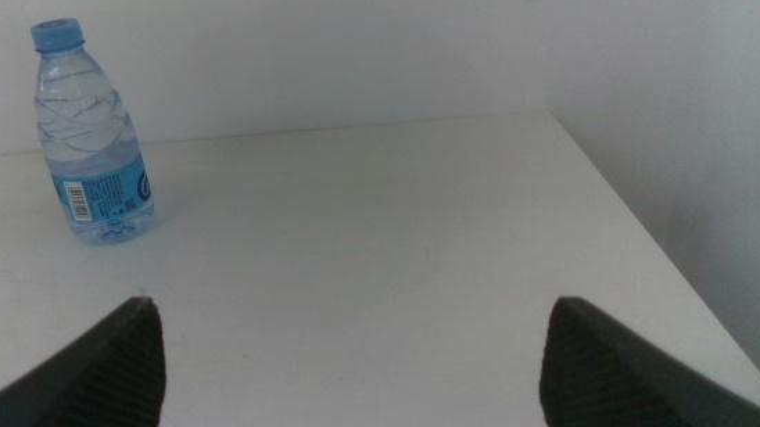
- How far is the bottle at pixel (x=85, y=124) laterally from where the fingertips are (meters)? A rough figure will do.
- The horizontal offset in the image from the tool tip to the bottle at pixel (x=85, y=124) is 0.17 meters left.
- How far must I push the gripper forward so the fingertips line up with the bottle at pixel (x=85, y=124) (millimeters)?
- Only counting the approach direction, the bottle at pixel (x=85, y=124) is forward of the fingertip plane by 323 millimeters.
